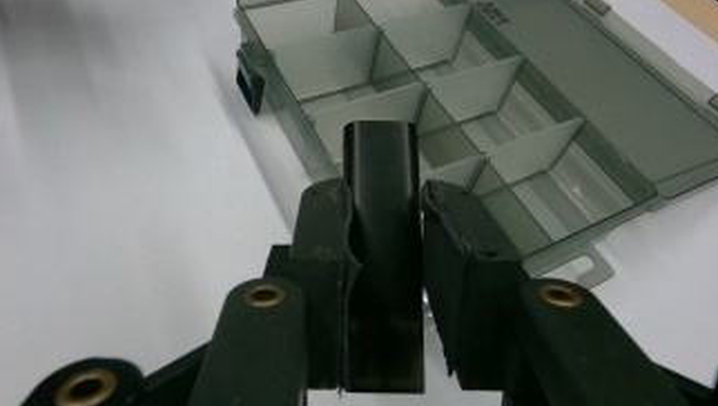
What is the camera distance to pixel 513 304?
72mm

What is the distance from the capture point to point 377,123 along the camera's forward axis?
9.5 centimetres

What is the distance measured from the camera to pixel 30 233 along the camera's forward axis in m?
0.213

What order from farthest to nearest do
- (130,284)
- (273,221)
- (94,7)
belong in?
(94,7), (273,221), (130,284)

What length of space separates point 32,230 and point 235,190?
0.091 metres

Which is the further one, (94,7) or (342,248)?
(94,7)

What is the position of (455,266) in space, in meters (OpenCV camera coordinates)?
(0.015, 0.010, 0.075)

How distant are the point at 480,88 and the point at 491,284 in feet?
0.694

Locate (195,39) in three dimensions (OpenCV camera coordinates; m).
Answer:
(-0.103, -0.103, 0.298)

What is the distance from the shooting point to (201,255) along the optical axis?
0.714ft

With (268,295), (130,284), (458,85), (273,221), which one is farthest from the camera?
(458,85)

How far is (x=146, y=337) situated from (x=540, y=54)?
29.2 centimetres

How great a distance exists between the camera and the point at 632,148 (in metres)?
0.288

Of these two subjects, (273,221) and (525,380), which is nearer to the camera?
(525,380)

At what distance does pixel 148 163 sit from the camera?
24.1 centimetres

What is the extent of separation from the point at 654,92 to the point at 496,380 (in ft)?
1.034

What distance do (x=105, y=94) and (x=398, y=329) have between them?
0.247 meters

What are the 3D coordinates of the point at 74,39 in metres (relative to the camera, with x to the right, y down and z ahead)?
(-0.173, -0.099, 0.285)

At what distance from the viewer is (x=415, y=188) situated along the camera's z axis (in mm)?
94

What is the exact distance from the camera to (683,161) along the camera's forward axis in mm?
287

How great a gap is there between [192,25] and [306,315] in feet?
0.934

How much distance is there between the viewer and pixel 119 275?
207 millimetres

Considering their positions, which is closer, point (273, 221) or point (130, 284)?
point (130, 284)
